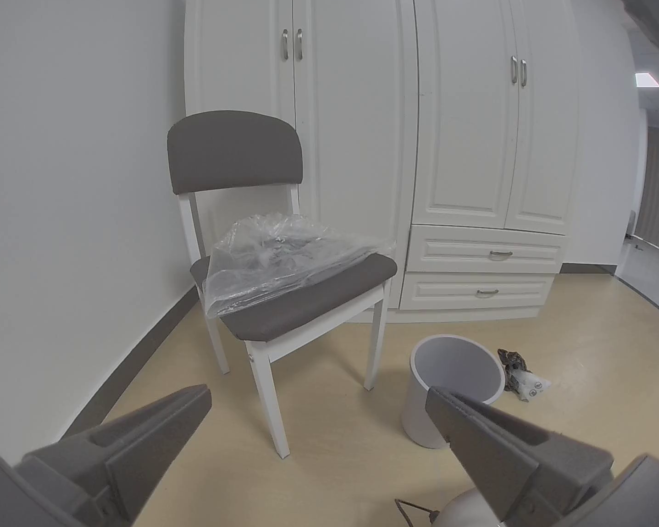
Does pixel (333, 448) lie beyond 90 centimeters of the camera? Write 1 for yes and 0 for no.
0
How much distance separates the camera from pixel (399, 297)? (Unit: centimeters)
Approximately 95.3 centimeters
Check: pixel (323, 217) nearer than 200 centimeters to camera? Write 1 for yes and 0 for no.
1
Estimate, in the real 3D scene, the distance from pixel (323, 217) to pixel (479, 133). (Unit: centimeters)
Approximately 63.2 centimeters
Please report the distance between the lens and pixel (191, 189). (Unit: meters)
Approximately 0.505 meters
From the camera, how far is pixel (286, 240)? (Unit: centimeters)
Approximately 55.3 centimeters
